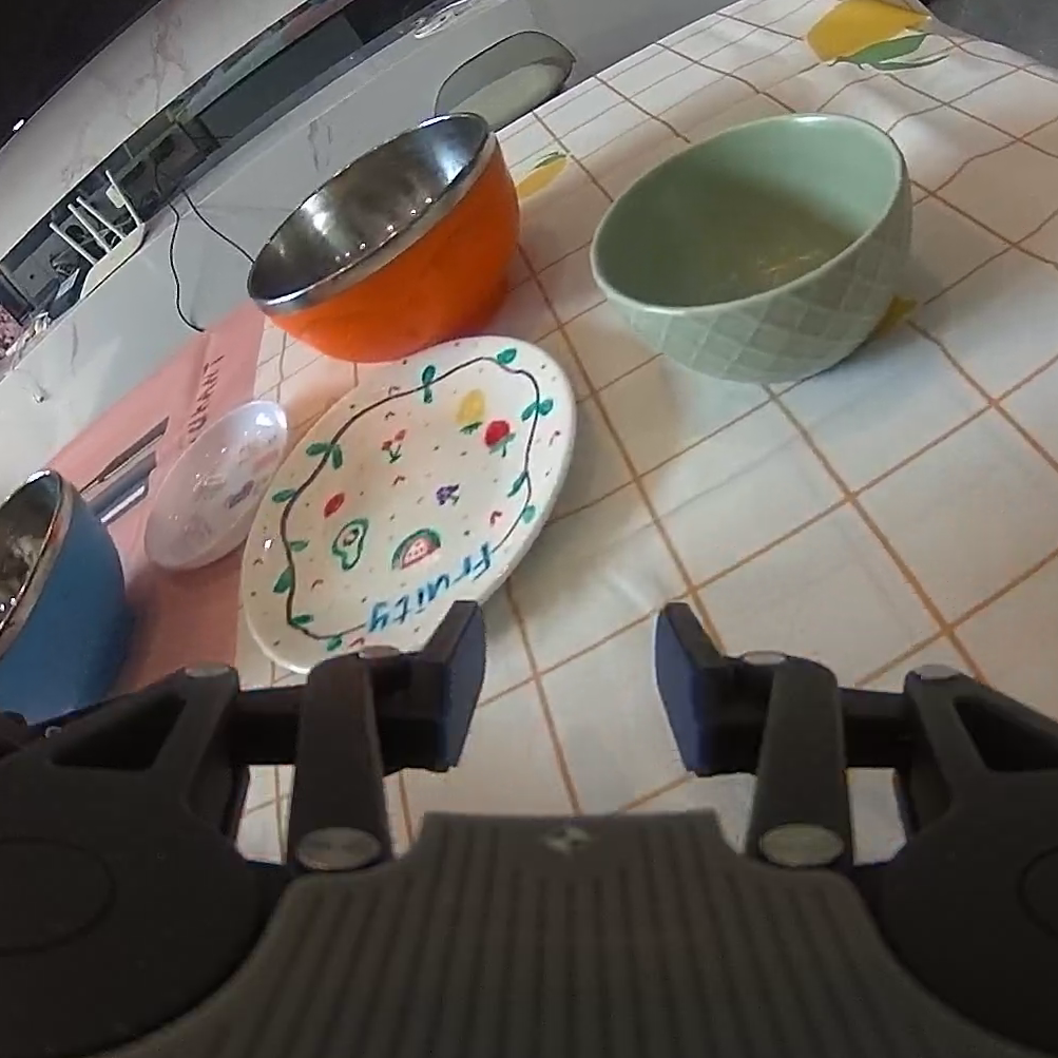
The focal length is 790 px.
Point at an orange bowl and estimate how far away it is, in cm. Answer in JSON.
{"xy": [393, 262], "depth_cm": 27.4}
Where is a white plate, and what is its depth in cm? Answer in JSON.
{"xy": [423, 485], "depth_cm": 27.4}
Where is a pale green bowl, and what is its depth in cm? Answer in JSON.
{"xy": [756, 252], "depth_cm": 25.4}
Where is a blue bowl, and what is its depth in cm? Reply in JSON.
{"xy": [31, 618], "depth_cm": 24.7}
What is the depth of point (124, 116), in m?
1.413
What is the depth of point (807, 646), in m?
0.175
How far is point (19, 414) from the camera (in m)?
1.493
